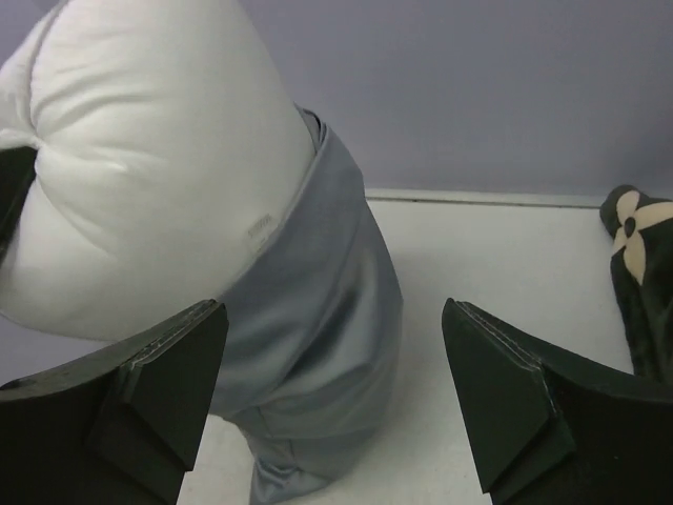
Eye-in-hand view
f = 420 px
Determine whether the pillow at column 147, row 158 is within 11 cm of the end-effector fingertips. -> No.
